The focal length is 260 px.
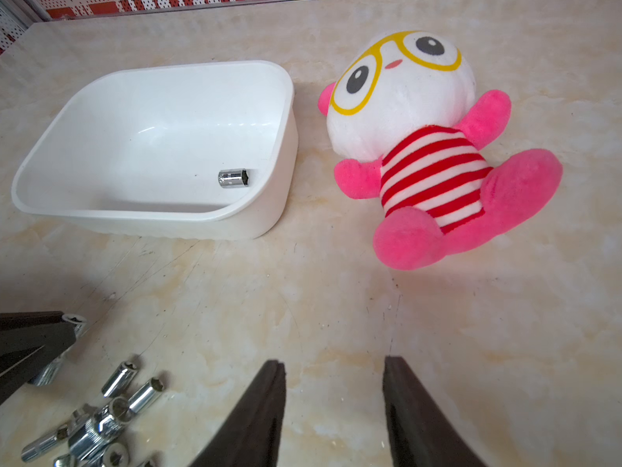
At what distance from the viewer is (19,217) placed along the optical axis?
33.2 centimetres

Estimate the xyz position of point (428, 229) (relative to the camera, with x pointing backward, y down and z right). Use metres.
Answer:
(-0.152, -0.002, 0.070)

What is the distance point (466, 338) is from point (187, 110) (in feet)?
1.16

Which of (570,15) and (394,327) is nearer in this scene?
(394,327)

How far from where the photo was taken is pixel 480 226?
16.8cm

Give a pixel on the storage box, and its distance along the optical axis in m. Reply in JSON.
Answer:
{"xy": [155, 217], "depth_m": 0.203}

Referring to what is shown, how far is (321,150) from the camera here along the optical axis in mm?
285

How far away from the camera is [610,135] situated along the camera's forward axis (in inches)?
8.84

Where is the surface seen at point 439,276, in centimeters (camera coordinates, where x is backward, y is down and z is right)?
(-20.6, 3.2, 10.4)

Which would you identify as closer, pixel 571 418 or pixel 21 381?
pixel 571 418

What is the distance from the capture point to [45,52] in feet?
1.69

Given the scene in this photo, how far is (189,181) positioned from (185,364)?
174 millimetres

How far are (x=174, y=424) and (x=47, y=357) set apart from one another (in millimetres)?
97

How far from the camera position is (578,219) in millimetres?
201

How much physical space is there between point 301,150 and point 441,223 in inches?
6.81

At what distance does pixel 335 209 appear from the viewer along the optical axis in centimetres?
25.1

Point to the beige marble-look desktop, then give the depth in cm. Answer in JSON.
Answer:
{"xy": [522, 323], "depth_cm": 18.1}

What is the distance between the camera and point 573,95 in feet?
0.82
